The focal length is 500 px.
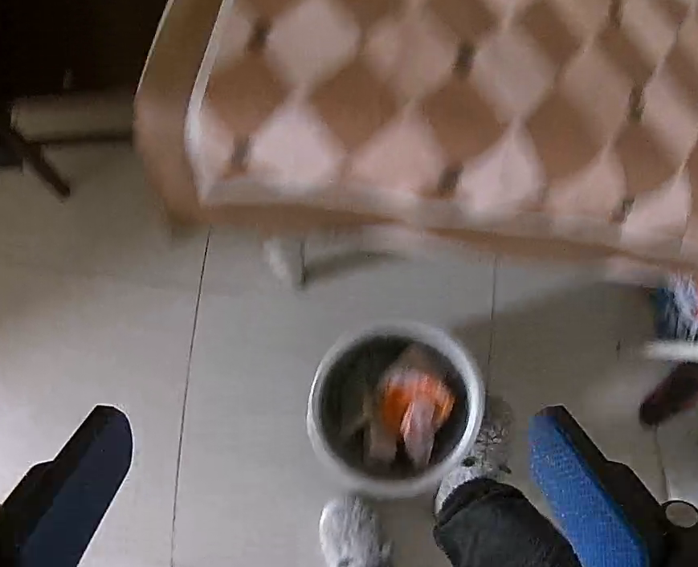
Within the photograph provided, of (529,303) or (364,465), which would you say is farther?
(529,303)

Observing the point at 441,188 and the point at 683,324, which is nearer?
the point at 441,188

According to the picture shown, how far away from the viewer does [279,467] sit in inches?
35.43

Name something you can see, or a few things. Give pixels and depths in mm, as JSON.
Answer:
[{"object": "red slipper", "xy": [672, 393], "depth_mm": 945}, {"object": "orange plastic bag", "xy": [414, 399], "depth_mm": 705}, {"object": "diamond-patterned table", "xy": [483, 60], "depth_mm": 255}, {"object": "round white trash bin", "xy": [323, 449], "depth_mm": 657}]

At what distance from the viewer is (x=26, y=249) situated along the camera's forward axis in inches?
37.35

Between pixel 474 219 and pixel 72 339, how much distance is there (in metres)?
0.914

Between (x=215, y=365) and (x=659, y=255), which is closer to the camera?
(x=659, y=255)

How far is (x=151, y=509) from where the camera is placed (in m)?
0.865

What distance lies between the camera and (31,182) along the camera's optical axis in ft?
3.215

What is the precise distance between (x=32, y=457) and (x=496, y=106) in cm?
109.5

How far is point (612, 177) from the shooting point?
0.854ft

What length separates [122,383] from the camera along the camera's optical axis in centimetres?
91.1

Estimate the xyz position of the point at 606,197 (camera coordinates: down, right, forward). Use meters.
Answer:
(-0.053, 0.163, 0.277)

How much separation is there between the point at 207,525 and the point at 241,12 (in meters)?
0.916

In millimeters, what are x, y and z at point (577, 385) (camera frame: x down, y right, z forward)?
(222, 494, 961)

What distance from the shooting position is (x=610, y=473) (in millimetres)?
87

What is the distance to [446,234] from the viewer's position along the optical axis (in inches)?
13.47

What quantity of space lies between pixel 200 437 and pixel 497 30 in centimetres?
87.4
